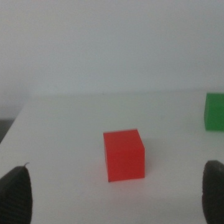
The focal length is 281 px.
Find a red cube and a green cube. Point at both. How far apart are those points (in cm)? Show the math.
Red cube: at (124, 154), depth ~ 36.4 cm
Green cube: at (223, 112), depth ~ 45.9 cm
Offset in the image plane ~ 17.4 cm
Depth offset = 45.9 - 36.4 = 9.5 cm
Distance = sqrt(offset in the image plane**2 + depth offset**2) = sqrt(17.4**2 + 9.5**2) = 19.8 cm
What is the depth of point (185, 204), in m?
0.343
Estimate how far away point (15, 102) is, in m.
0.671
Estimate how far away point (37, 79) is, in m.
0.642
